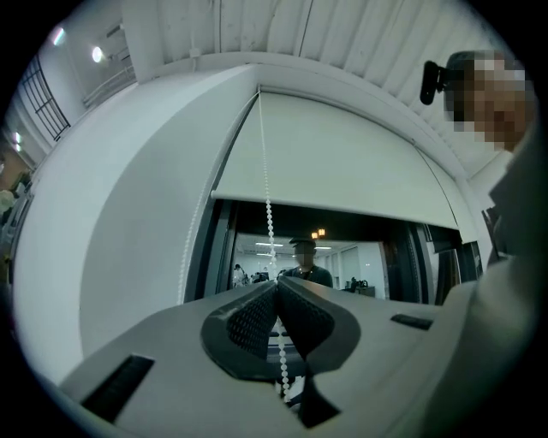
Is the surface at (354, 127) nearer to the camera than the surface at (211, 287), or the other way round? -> the surface at (211, 287)
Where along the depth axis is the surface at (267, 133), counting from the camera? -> roughly 46.5 cm
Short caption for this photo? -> Gripper reaching for a blind's bead chain
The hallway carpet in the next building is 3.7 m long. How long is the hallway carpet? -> The hallway carpet is 3.7 m long.
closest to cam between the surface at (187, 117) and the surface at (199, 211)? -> the surface at (187, 117)
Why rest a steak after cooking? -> Resting lets the juices settle back into the meat so fewer run out when it's cut.
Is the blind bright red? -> No, the blind is a pale off-white.
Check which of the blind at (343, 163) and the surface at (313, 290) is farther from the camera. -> the blind at (343, 163)
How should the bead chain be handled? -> Grip it firmly and pull gently straight down
